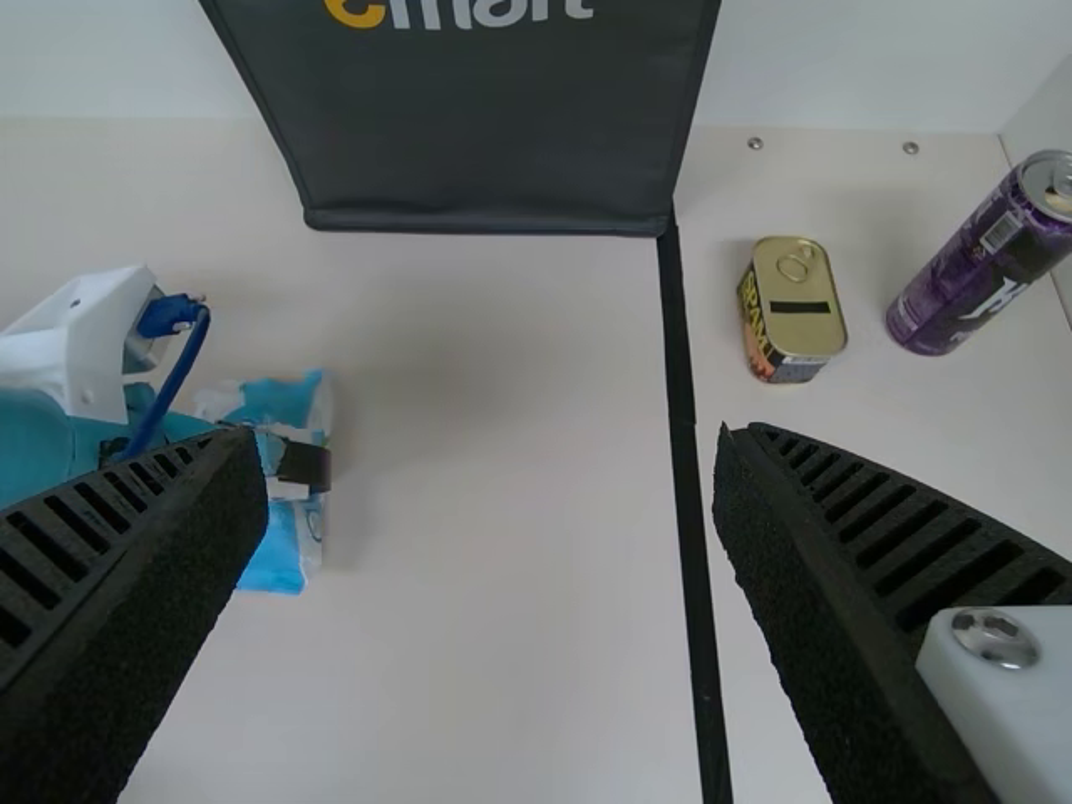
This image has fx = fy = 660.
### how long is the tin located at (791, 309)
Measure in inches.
4.3 in

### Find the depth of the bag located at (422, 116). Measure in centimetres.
44.7 cm

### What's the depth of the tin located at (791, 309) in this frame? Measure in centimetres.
46.4 cm

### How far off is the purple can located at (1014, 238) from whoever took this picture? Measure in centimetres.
37.9 cm

